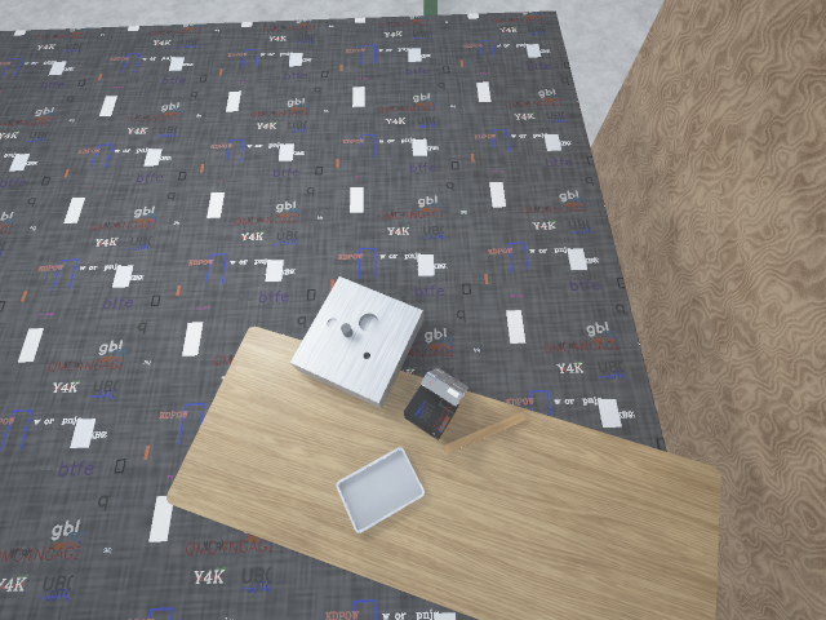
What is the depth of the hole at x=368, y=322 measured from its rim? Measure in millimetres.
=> 10 mm
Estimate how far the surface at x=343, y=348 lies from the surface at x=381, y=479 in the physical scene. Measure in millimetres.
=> 148 mm
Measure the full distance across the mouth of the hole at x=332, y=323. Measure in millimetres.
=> 13 mm
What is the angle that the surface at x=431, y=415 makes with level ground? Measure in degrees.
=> 0°
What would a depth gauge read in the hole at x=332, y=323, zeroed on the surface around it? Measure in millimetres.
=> 3 mm
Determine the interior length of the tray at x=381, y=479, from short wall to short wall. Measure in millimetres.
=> 75 mm
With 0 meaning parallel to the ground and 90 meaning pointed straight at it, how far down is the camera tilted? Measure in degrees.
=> 67°
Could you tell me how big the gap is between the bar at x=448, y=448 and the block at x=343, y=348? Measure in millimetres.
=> 80 mm
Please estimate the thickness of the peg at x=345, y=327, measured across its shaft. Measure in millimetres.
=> 11 mm
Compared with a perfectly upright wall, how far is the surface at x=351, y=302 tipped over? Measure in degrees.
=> 90°
